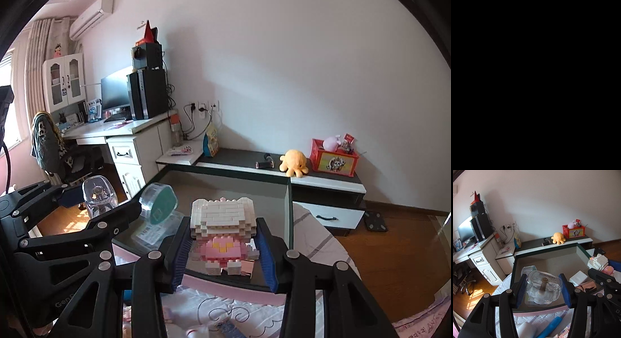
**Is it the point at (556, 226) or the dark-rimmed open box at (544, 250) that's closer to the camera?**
dark-rimmed open box at (544, 250)

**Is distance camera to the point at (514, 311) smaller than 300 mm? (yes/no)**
Yes

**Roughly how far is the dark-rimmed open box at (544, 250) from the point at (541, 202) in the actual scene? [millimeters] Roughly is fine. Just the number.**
994

